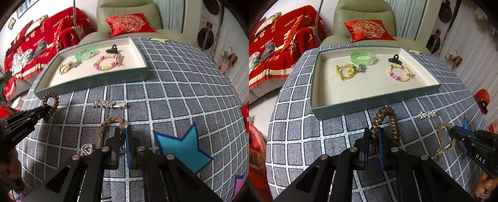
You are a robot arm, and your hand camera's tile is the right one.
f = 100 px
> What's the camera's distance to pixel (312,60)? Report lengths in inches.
Close to 9.2 inches.
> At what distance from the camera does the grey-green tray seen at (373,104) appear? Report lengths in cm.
That's 15.6 centimetres.
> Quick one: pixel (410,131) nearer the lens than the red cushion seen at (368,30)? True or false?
true
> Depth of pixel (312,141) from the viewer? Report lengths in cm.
11.6 centimetres from the camera.
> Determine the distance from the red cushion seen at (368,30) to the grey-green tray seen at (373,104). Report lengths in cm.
It comes to 84.0 centimetres.
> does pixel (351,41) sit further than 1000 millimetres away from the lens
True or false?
false
